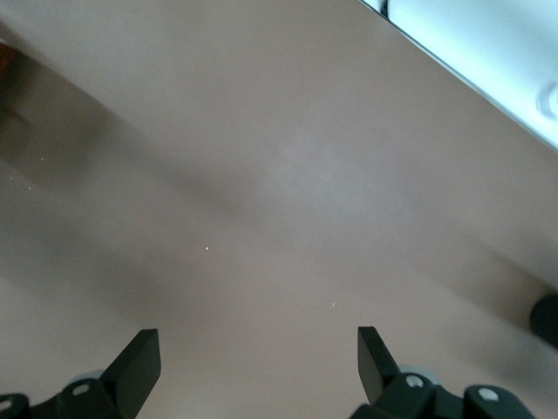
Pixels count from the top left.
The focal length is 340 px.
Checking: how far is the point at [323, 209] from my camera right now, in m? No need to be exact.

Roughly 0.59 m from the viewpoint.

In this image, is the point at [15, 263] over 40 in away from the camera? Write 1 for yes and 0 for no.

0

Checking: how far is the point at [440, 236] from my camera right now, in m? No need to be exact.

It's 0.60 m away.

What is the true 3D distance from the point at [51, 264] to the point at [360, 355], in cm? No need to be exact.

Around 63 cm.

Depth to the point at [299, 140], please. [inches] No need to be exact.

The point at [299, 140] sits about 23 in away.

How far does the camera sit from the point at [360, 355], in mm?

Depth: 145 mm.

